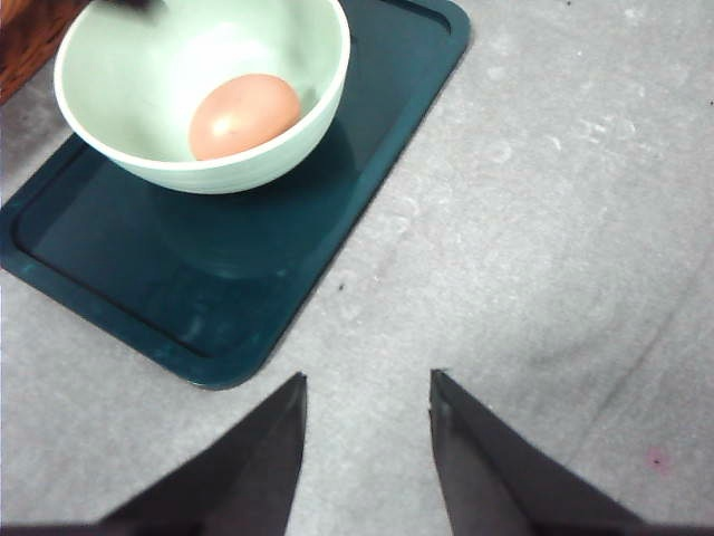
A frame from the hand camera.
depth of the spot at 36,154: 28.2 cm.
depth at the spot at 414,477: 21.6 cm.
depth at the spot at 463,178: 27.3 cm.
